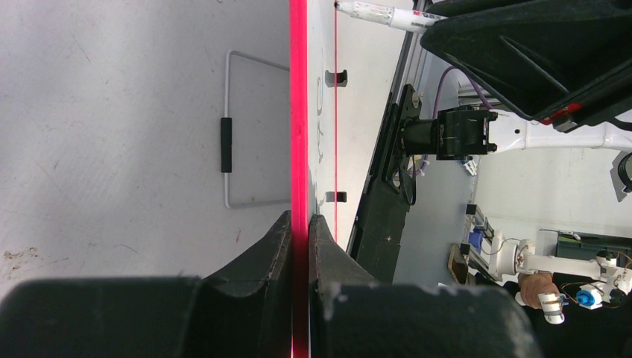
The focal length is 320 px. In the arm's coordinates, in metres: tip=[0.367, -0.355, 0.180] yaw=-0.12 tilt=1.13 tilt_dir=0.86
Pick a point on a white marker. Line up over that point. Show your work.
White marker: pixel (409, 20)
Where the gripper would land: (150, 197)
Offset right in the picture ≈ 0.047 m
Offset up in the picture ≈ 0.098 m
Picture right, in the arm's axes = (cos(yaw), sin(yaw)) = (cos(-0.12), sin(-0.12)) = (0.993, -0.120)
Picture up, in the arm's axes = (-sin(yaw), cos(yaw)) = (0.120, 0.993)
Move = offset right * picture right + offset up * picture up = 0.047 * (0.993, -0.120) + 0.098 * (0.120, 0.993) = (0.058, 0.092) m
Goal = tip + move = (0.367, -0.355) + (0.058, 0.092) = (0.425, -0.263) m
Distance to move = sqrt(0.058^2 + 0.092^2) = 0.109 m
Lined up before the move (within 0.02 m)? 0.109 >= 0.02, so no
